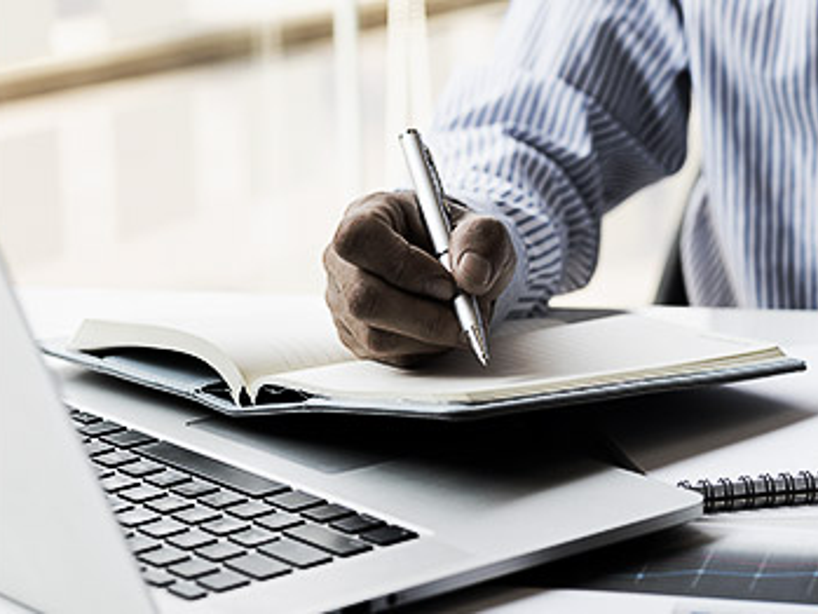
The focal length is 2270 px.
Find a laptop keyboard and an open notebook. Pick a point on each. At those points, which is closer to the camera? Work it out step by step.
Laptop keyboard: at (219, 516), depth: about 70.2 cm
Open notebook: at (437, 385), depth: about 77.2 cm
Comparison: 70.2 < 77.2
Closer to the camera: laptop keyboard
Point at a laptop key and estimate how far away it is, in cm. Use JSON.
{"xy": [212, 469], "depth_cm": 75.1}
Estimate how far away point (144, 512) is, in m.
0.71
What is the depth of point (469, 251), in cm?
82.7
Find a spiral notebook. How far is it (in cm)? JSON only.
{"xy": [784, 444], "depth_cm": 79.9}
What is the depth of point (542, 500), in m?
0.72
